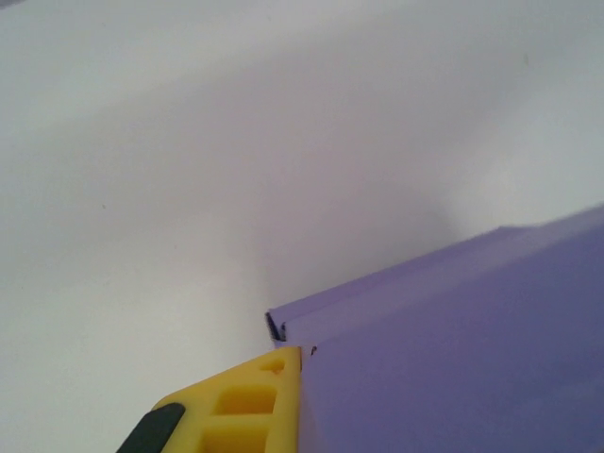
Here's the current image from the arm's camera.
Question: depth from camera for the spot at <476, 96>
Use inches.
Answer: Roughly 11.2 in.

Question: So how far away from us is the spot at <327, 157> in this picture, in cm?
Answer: Roughly 27.1 cm.

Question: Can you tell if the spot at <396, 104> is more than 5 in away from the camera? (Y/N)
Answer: Y.

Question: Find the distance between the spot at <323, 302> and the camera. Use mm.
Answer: Roughly 246 mm.

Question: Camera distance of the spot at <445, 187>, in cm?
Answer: Roughly 26.8 cm.

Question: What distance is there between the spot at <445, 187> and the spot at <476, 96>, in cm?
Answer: Roughly 8.1 cm.

